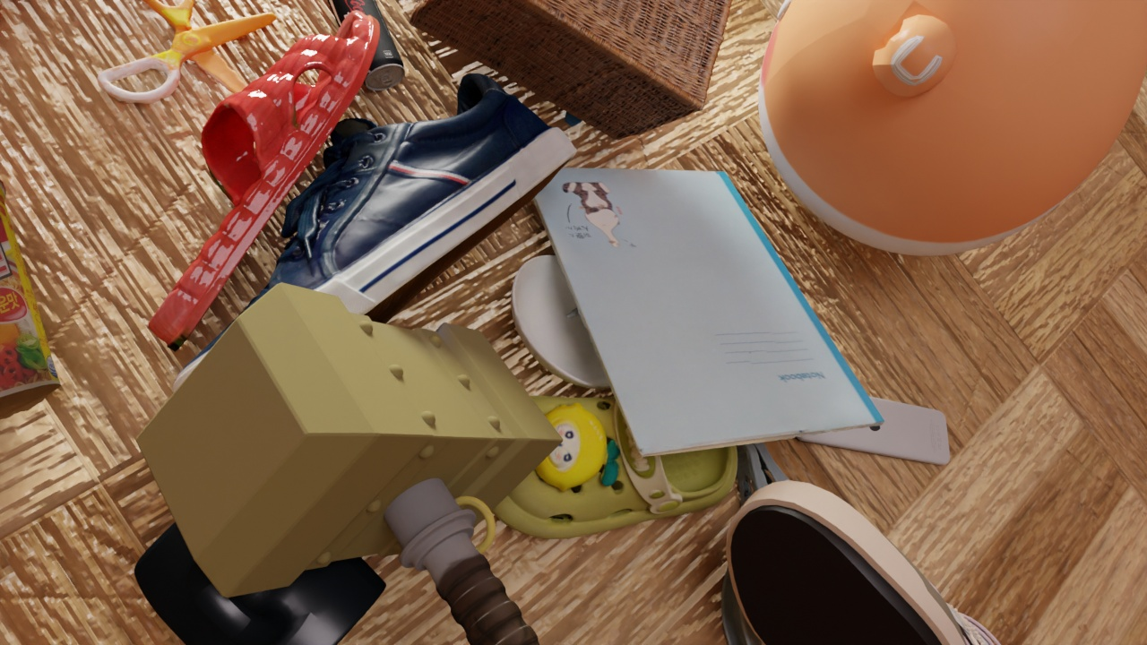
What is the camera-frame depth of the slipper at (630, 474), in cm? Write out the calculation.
Edge pixels: (515, 487), (734, 487)
Physical size across the view ≈ 13.8 cm
Size in the image = 734 − 515 = 219 px
Focal length ≈ 820 px
Distance from the camera = focal length × physical size ÷ size in the image = 820 × 13.8 ÷ 219 = 51.7 cm
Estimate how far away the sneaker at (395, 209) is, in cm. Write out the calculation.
Edge pixels: (252, 303), (524, 105)
Physical size across the view ≈ 19.9 cm
Size in the image = √((524 − 252)² + (303 − 105)²) = 336 px
Distance from the camera = focal length × physical size ÷ size in the image = 820 × 19.9 ÷ 336 = 48.6 cm
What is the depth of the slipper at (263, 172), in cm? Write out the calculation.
Edge pixels: (369, 15), (150, 331)
Physical size across the view ≈ 22.8 cm
Size in the image = √((369 − 150)² + (331 − 15)²) = 384 px
Distance from the camera = focal length × physical size ÷ size in the image = 820 × 22.8 ÷ 384 = 48.7 cm
